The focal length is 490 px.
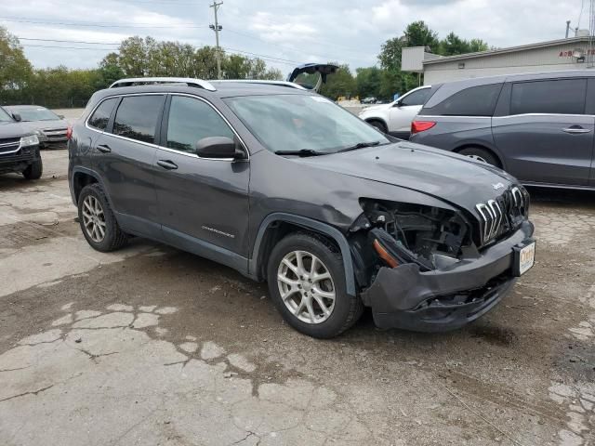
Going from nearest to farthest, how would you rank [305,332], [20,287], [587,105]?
[305,332]
[20,287]
[587,105]

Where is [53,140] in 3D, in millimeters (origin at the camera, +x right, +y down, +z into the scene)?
(-7644, -2577, 15398)

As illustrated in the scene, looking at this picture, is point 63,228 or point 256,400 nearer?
point 256,400

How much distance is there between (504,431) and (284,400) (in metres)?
1.16

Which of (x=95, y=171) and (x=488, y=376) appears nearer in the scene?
(x=488, y=376)

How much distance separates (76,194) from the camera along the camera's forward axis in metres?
5.54

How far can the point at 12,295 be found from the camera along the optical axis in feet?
14.3

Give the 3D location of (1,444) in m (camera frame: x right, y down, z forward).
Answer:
(-1.51, 1.13, 2.51)

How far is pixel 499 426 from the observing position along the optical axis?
254cm

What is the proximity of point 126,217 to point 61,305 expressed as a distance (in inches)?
41.6

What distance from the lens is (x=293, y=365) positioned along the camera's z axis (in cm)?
312

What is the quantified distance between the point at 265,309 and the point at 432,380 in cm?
145

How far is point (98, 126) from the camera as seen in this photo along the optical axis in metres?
5.16

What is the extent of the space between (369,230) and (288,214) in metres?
0.59

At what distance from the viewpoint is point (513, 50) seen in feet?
100

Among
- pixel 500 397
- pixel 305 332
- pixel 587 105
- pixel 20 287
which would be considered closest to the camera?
pixel 500 397

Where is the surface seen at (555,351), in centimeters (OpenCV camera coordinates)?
(168, 84, 321)

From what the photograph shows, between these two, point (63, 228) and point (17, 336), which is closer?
point (17, 336)

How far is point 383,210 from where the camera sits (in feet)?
10.1

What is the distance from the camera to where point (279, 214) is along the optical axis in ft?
11.0

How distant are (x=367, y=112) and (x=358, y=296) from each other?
10.2 meters

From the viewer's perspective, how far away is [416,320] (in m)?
2.90

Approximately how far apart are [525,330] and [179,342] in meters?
2.44
